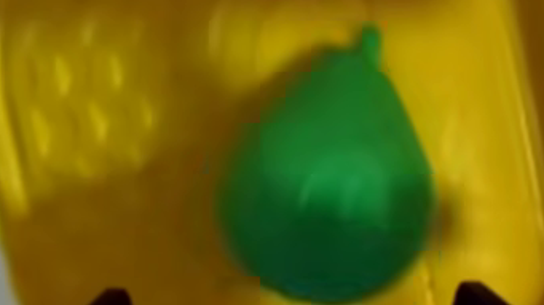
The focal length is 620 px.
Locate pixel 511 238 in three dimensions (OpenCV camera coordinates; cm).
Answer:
(8.8, 3.1, 21.3)

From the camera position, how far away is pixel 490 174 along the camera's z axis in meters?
0.211

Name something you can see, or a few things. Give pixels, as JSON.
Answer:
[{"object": "pear", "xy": [327, 195]}]

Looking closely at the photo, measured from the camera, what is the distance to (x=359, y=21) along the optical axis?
21.4 centimetres

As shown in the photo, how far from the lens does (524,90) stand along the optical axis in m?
0.207

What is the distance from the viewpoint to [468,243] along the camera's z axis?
0.214 meters

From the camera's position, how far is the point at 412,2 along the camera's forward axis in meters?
0.212

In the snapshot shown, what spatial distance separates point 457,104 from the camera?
0.210 m

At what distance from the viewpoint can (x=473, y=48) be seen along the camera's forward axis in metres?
0.209

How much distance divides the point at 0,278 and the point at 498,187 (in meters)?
0.244

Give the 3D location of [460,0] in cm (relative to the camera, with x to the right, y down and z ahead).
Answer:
(6.8, -5.5, 21.1)

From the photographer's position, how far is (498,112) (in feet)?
0.686
